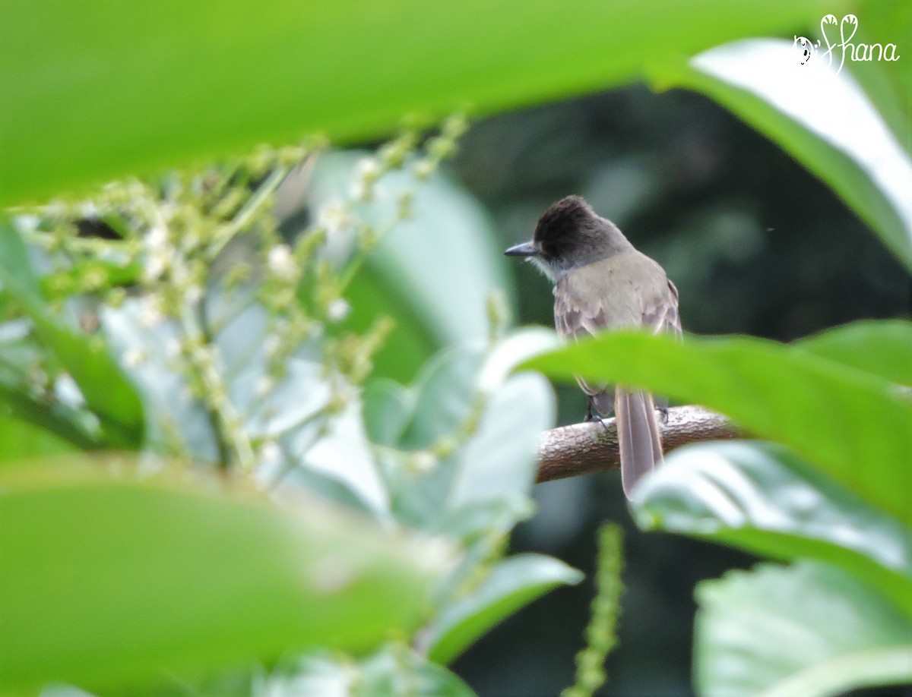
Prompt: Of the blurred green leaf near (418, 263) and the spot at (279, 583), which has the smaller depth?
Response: The spot at (279, 583) is nearer.

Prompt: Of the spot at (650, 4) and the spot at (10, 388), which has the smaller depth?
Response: The spot at (650, 4) is nearer.

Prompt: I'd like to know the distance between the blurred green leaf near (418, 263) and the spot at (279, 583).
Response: Around 16.8in.

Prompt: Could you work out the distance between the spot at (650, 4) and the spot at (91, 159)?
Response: Approximately 5.7in.

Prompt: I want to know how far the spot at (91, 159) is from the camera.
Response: 16.6in or so.

